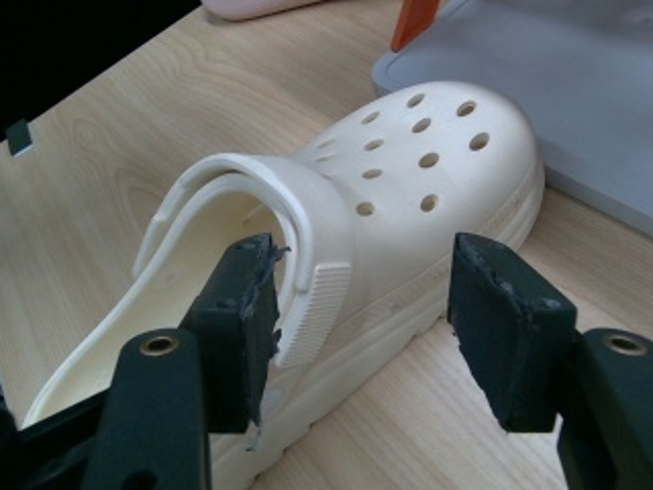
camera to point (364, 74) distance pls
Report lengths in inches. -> 12.6
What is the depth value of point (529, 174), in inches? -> 7.3
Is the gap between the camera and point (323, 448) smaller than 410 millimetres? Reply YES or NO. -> YES
